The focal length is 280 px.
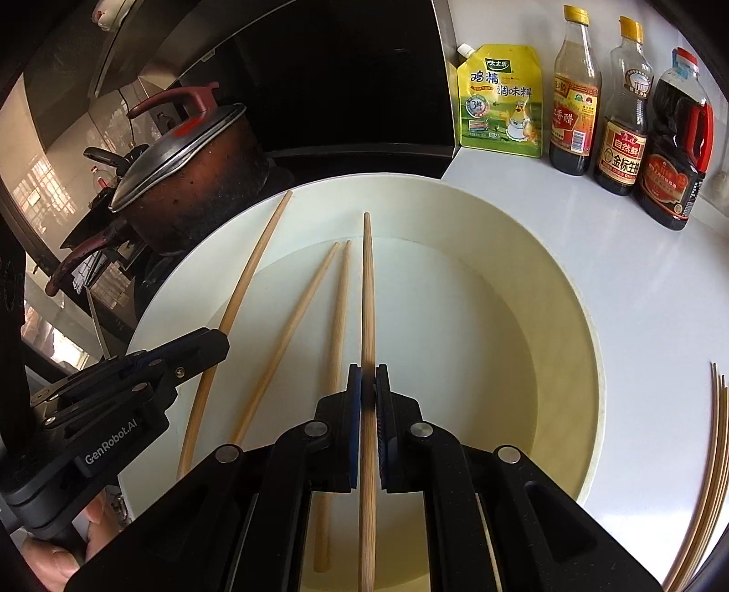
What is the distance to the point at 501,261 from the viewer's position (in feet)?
0.522

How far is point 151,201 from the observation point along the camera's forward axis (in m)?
0.188

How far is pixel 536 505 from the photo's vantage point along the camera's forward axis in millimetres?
49

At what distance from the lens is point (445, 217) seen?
18.2cm

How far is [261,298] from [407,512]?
7.58 inches

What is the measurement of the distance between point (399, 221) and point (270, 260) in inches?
4.77

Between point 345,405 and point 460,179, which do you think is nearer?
point 345,405

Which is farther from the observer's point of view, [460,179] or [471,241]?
[460,179]

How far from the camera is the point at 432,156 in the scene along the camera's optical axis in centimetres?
35.0

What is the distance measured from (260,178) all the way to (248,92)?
1.047 ft

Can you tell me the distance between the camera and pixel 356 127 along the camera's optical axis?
0.380 meters

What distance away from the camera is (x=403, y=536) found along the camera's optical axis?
0.358ft

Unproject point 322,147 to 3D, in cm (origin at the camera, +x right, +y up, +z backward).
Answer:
(-7.9, 29.6, -44.1)

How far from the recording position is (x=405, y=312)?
0.186 meters

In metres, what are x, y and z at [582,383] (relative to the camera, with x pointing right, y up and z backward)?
(0.091, -0.030, -0.088)

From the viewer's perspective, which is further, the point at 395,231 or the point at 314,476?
the point at 395,231

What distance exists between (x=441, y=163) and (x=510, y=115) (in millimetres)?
134

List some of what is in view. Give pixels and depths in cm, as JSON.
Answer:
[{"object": "wide white basin", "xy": [592, 364], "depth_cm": 8.4}, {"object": "steel lid", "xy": [168, 151], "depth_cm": 17.4}, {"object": "yellow seasoning pouch", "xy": [501, 100], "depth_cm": 27.5}]
